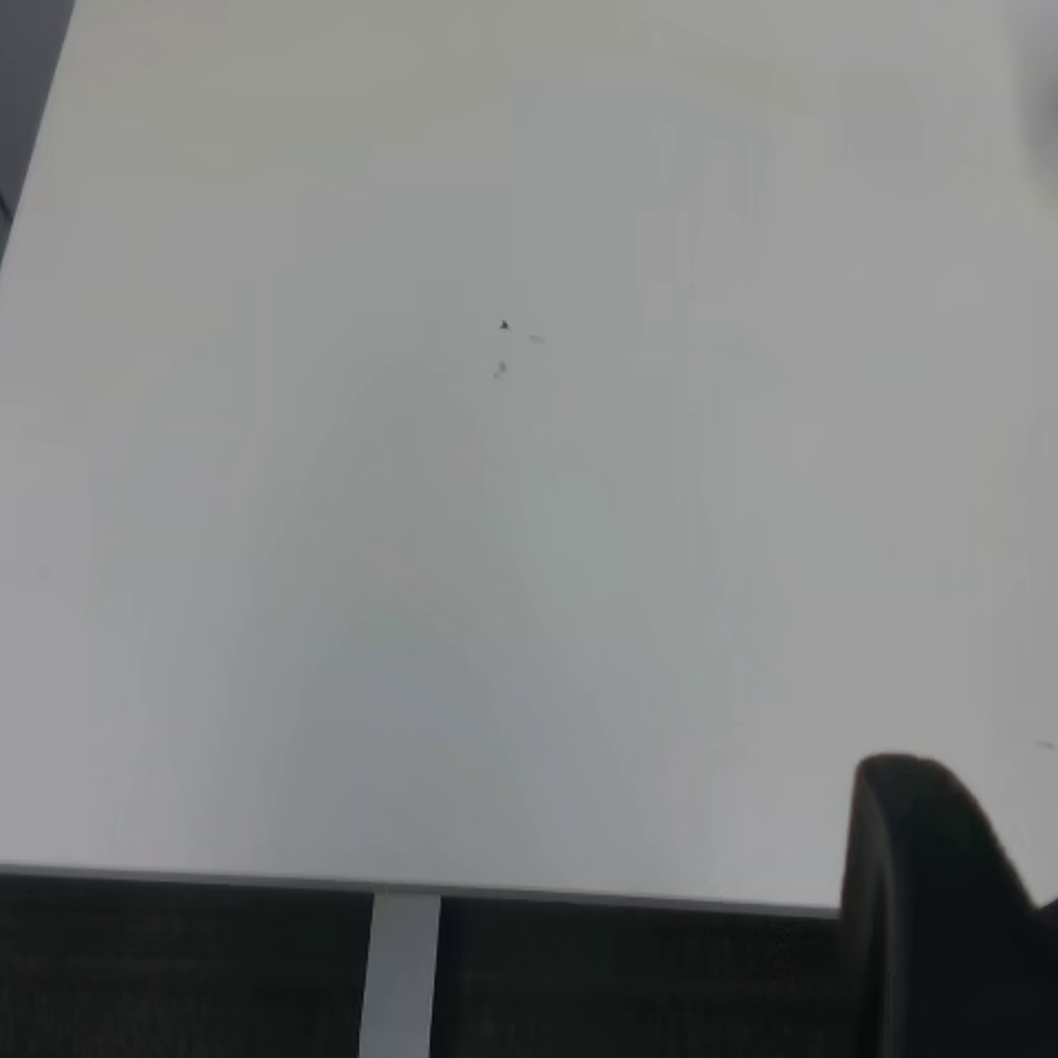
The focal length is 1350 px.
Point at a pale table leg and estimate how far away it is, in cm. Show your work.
Location: (402, 968)
Opposite edges: (367, 974), (433, 979)
Span in pixels = sqrt((433 - 367)^2 + (979 - 974)^2) = 66 px
Real span: about 5.7 cm
Distance = focal length * real span / span in pixels = 1350 * 5.7 / 66 = 116.6 cm
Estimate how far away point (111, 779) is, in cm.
47.9
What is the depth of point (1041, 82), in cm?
62.5
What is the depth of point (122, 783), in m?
0.48
